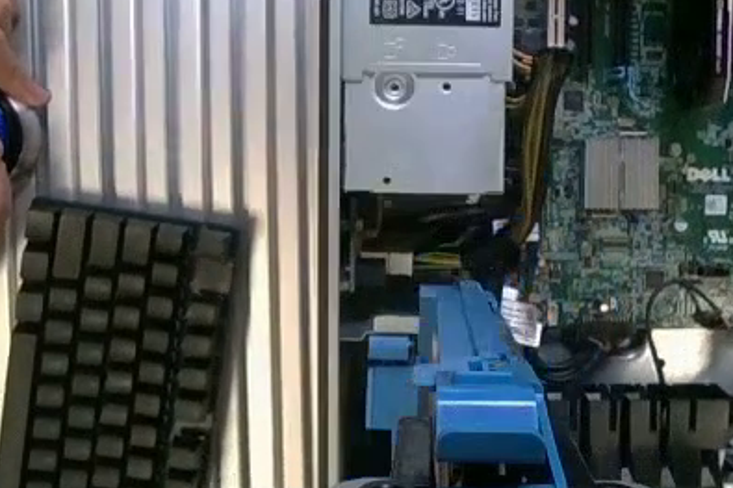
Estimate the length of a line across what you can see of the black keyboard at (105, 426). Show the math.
Real span ≈ 12.0 cm
Edges: (5, 413), (211, 441)
Apparent span = √((211 − 5)² + (441 − 413)²) = 208 px
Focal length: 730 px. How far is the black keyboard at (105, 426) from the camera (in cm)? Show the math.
Distance from the camera = focal length × real span / apparent span = 730 × 12.0 / 208 = 42.1 cm
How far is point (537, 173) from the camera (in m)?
0.36
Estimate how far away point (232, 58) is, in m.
0.45
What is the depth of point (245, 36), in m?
0.45
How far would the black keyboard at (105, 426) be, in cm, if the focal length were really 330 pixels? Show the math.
Distance from the camera = focal length × real span / apparent span = 330 × 12.0 / 208 = 19.0 cm
